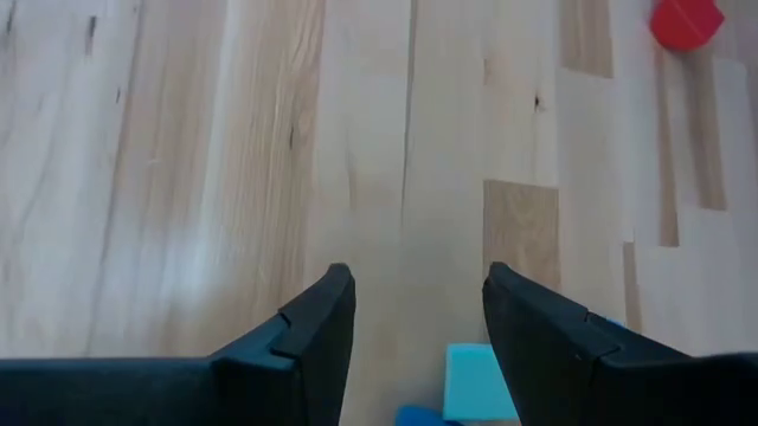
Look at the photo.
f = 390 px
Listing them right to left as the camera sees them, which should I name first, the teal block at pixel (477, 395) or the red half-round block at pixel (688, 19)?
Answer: The red half-round block
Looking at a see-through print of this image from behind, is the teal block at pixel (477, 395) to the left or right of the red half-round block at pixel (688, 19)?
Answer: Right
